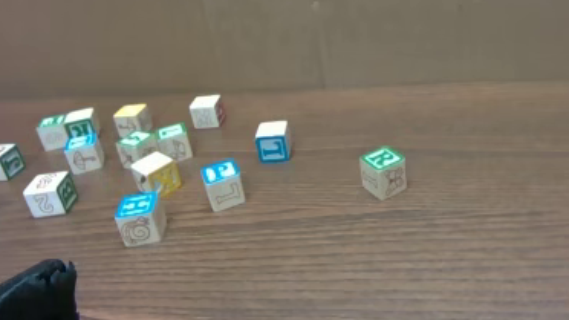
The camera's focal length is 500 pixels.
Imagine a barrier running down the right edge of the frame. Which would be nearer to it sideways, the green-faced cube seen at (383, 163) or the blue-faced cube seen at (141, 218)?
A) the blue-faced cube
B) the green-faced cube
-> B
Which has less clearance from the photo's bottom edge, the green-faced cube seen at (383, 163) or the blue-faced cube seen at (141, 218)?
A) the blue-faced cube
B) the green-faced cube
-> A
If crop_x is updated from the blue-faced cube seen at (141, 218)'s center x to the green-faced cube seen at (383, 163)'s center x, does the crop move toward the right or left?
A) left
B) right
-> B
